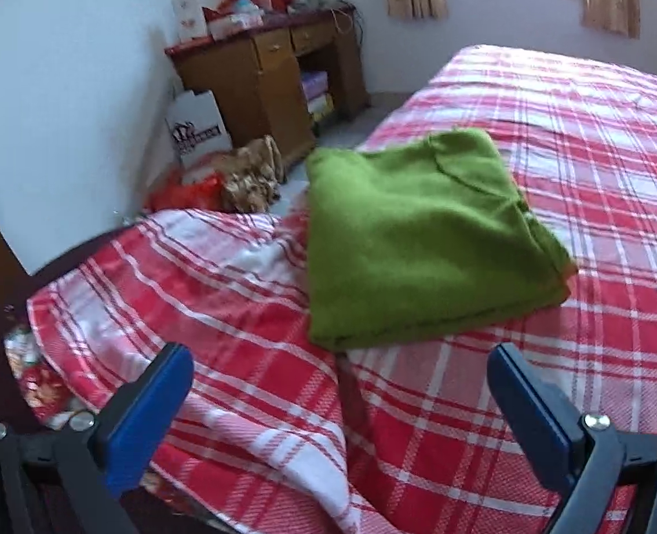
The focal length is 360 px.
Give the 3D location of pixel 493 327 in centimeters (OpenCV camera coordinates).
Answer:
(11.6, 4.4, 23.1)

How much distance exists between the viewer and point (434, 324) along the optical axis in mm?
239

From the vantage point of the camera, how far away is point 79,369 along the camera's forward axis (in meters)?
0.252

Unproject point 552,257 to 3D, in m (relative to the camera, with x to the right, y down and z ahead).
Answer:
(0.168, -0.005, 0.229)

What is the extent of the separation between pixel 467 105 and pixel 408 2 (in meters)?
1.677

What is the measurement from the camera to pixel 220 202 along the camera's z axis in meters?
1.455

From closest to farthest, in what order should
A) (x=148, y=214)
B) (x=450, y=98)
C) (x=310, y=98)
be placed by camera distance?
(x=450, y=98), (x=148, y=214), (x=310, y=98)

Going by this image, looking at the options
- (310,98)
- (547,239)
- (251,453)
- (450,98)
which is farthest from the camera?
(310,98)

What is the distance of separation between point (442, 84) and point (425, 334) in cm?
66.2

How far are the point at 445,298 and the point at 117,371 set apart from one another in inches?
10.56

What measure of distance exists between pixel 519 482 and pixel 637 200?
343 millimetres

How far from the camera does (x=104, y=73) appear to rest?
1155 mm

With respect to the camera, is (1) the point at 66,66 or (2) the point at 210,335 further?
(1) the point at 66,66

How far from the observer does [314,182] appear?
34.9 cm

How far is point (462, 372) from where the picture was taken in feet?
0.710

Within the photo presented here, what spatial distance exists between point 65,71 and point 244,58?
80.3 centimetres

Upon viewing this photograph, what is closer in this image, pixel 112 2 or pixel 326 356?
pixel 326 356

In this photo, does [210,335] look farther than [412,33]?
No

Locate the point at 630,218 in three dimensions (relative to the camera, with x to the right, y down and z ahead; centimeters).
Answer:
(32.2, -4.6, 27.5)

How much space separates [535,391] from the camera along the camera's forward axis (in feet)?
0.264

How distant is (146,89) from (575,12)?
235.8 cm

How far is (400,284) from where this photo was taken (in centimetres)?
24.1

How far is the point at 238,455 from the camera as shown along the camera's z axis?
18.4cm
